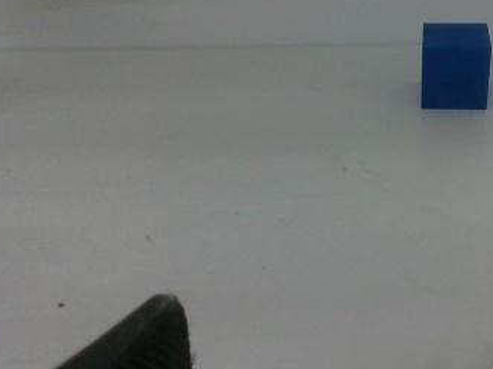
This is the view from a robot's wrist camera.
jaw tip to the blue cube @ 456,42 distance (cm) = 41
